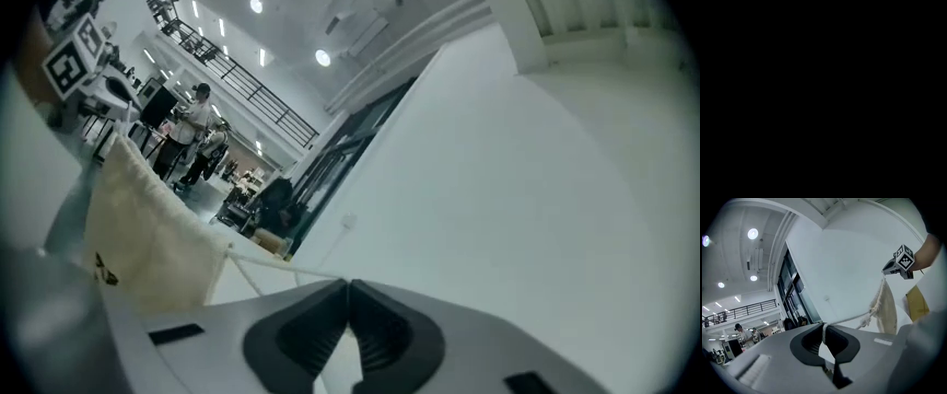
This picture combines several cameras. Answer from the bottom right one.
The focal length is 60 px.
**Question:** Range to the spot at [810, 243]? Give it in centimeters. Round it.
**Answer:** 111 centimeters

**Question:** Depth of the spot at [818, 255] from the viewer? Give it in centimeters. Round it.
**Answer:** 104 centimeters

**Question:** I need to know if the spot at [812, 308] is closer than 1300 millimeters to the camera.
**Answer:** no

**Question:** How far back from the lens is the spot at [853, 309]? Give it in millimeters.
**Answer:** 798 millimeters

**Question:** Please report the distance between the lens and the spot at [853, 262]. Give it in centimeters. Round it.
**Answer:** 70 centimeters

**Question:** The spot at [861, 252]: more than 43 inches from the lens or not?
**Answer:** no

